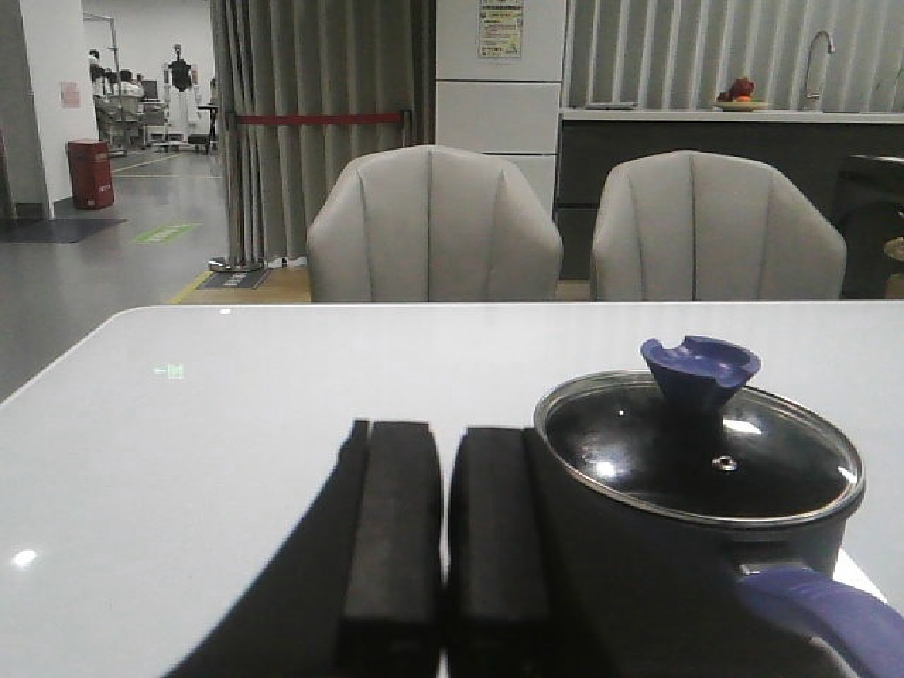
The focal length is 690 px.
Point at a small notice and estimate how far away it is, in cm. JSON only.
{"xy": [500, 28], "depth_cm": 296.5}
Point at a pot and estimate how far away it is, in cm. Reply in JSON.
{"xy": [698, 495], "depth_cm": 33.0}
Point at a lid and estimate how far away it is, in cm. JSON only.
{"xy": [757, 462], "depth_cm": 35.0}
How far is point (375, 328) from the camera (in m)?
0.814
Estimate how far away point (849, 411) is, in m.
0.627
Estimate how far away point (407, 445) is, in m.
0.115
